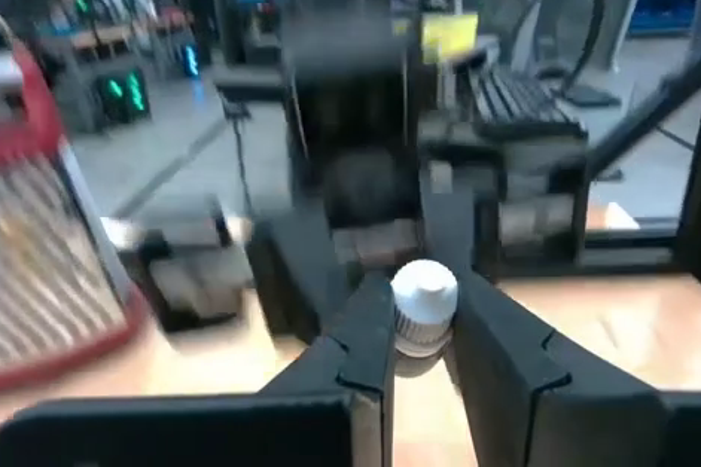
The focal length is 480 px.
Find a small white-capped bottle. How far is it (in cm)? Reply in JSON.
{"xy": [424, 281], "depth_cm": 9.5}
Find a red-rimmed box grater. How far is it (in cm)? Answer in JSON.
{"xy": [15, 259], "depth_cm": 37.4}
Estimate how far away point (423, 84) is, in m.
0.19
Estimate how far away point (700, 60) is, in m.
0.41
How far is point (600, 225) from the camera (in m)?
0.57
